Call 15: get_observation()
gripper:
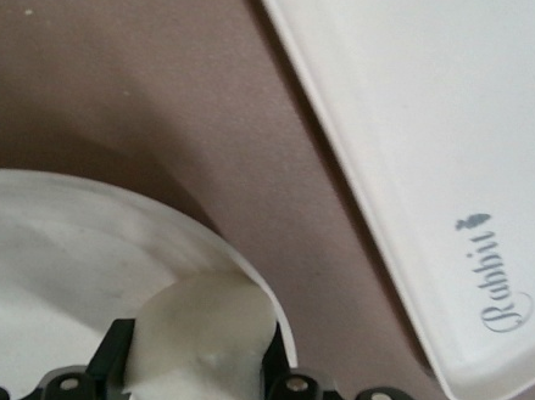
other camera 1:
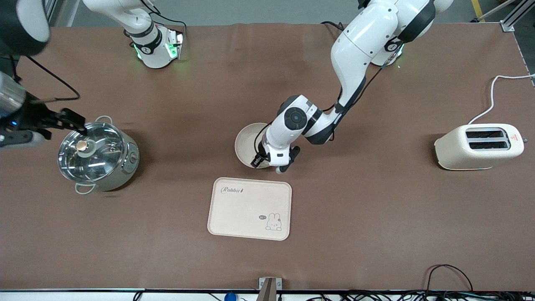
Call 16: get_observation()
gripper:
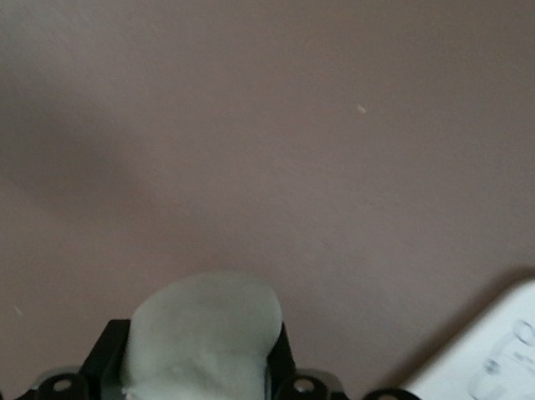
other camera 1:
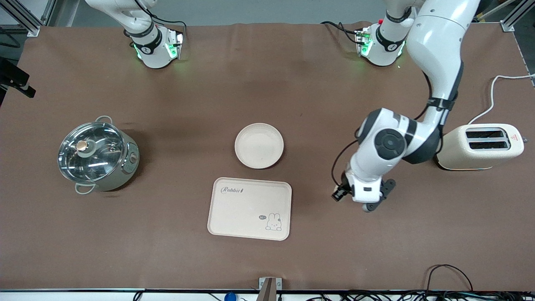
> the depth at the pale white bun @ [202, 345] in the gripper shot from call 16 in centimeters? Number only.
13.9
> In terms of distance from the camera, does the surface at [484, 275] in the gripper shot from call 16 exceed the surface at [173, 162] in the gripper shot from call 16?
Yes
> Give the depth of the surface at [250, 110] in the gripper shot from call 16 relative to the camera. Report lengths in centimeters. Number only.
28.5
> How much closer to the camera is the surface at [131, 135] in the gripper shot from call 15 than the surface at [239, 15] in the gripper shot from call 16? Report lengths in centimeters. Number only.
13.1
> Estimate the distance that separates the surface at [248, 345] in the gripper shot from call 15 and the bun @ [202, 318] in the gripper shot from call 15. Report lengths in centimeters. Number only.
1.6
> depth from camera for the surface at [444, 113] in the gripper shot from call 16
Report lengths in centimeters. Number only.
31.0
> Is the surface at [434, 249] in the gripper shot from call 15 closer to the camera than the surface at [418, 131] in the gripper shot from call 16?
Yes
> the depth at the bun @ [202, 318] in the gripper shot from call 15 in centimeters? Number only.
13.8
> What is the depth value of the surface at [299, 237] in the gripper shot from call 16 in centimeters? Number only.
30.5
